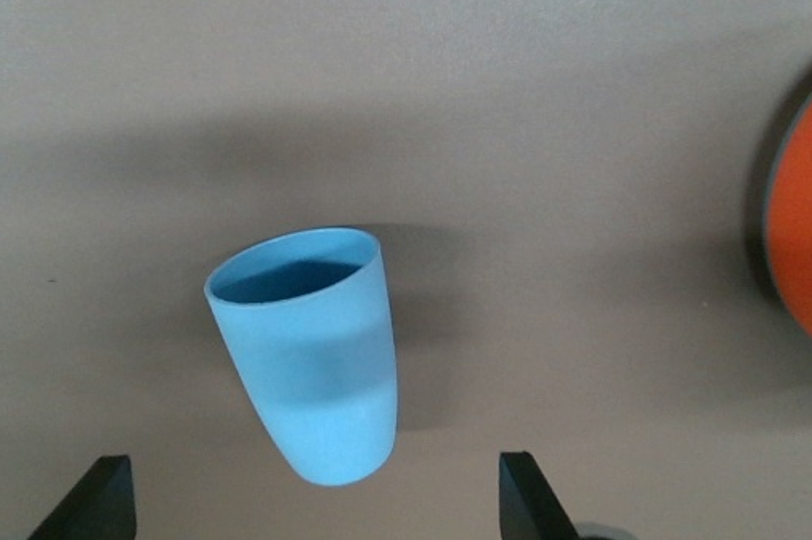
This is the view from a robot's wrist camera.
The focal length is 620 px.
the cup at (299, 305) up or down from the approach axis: up
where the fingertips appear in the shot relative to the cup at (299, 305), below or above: below
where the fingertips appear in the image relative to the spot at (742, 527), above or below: above
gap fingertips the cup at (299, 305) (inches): 4
